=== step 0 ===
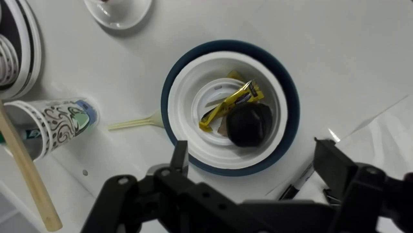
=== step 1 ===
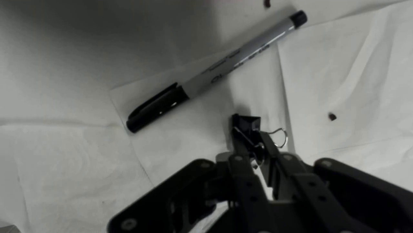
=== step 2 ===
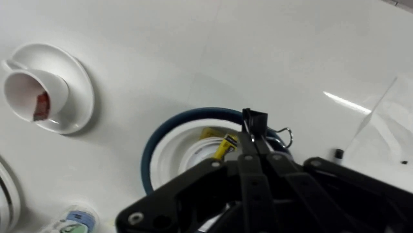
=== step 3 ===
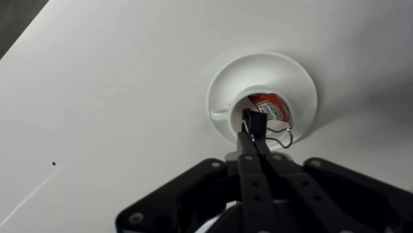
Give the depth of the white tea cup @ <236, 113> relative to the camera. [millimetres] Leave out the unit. 234
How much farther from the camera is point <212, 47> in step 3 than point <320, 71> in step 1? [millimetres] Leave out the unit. 95
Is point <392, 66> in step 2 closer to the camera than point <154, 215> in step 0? No.
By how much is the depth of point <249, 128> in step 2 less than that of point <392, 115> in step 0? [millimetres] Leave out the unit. 138
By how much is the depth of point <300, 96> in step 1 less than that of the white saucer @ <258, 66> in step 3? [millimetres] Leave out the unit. 75
